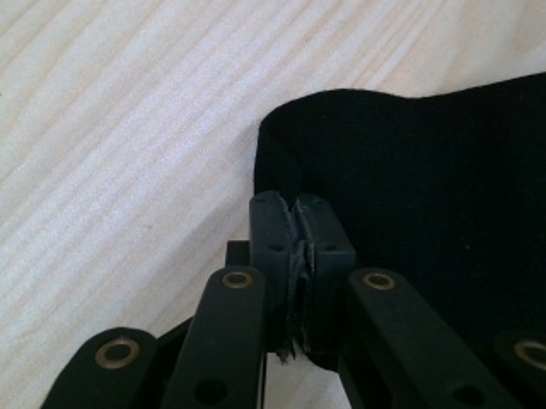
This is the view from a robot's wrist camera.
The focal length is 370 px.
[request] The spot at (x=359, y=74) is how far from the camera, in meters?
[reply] 0.129 meters
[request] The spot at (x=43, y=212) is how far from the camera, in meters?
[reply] 0.109 meters
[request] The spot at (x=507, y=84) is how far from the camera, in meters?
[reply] 0.128 meters
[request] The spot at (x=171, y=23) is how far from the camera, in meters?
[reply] 0.126 meters
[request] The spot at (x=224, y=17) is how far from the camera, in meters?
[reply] 0.128 meters
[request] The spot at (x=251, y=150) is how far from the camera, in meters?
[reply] 0.119 meters
